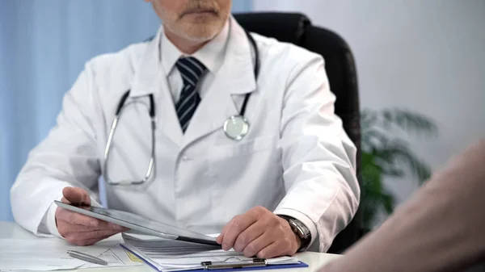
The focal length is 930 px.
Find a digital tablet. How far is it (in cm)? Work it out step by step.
Position in the image: (141, 224)
Edges: (54, 202), (219, 245)
Span in pixels = √((219 - 54)² + (245 - 202)²) = 171 px
Real span ≈ 23.0 cm
Distance from the camera = focal length × real span / span in pixels = 930 × 23.0 / 171 = 125.1 cm
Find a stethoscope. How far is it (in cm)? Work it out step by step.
Position in the image: (229, 125)
Edges: (104, 159), (256, 80)
Span in pixels = √((256 - 104)² + (159 - 80)²) = 171 px
Real span ≈ 30.8 cm
Distance from the camera = focal length × real span / span in pixels = 930 × 30.8 / 171 = 167.5 cm
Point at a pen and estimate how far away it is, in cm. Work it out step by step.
Position in the image: (86, 257)
Edges: (67, 252), (107, 263)
Span in pixels = √((107 - 67)² + (263 - 252)²) = 41 px
Real span ≈ 5.5 cm
Distance from the camera = focal length × real span / span in pixels = 930 × 5.5 / 41 = 124.8 cm
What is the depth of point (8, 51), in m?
2.156
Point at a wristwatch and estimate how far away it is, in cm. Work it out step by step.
Position in the image: (299, 232)
Edges: (287, 215), (309, 245)
Span in pixels = √((309 - 287)² + (245 - 215)²) = 37 px
Real span ≈ 5.3 cm
Distance from the camera = focal length × real span / span in pixels = 930 × 5.3 / 37 = 133.2 cm
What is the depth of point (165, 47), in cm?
179.6
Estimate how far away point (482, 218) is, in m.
0.696
